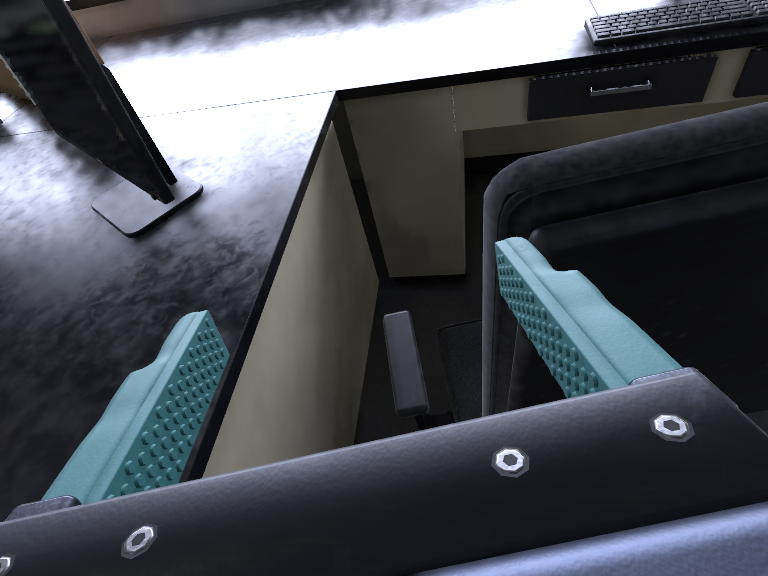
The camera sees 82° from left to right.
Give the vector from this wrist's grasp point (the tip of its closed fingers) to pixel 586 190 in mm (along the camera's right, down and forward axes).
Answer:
(119, -57, 87)

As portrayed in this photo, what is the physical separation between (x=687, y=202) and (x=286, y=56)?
1440 millimetres

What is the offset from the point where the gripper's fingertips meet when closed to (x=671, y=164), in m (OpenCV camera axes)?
(0.163, -0.070, 0.083)

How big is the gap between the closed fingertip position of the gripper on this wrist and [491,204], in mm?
132

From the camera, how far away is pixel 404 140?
51.21 inches

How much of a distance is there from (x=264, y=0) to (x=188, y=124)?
0.954 metres

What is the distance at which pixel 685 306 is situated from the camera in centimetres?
29.6

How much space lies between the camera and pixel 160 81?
146.6 centimetres

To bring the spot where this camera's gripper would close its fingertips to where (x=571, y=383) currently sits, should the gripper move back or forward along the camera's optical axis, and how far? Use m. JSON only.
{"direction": "back", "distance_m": 0.053}

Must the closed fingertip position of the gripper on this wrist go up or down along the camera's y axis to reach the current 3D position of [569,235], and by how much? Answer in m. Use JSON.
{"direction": "up", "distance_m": 0.032}

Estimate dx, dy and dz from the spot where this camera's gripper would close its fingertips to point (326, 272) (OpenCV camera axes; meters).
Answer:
(-0.142, -0.045, 1.009)

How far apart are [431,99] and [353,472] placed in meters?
1.265

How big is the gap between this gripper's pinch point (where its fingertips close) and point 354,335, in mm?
1255

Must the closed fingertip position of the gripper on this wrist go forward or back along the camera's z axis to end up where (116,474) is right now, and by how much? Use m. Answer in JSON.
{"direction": "back", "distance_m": 0.062}

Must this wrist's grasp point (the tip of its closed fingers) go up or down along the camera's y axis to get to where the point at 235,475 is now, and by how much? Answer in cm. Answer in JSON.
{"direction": "down", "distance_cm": 2.3}

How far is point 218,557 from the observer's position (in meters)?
0.054

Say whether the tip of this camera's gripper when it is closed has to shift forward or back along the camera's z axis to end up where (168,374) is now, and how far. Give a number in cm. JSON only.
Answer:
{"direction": "back", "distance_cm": 3.3}

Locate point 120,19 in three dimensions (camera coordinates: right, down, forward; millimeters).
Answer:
(-1152, -1174, 1930)

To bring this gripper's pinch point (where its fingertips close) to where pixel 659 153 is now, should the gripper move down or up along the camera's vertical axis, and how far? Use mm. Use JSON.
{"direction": "up", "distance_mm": 74}

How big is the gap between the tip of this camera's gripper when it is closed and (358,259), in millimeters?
1329
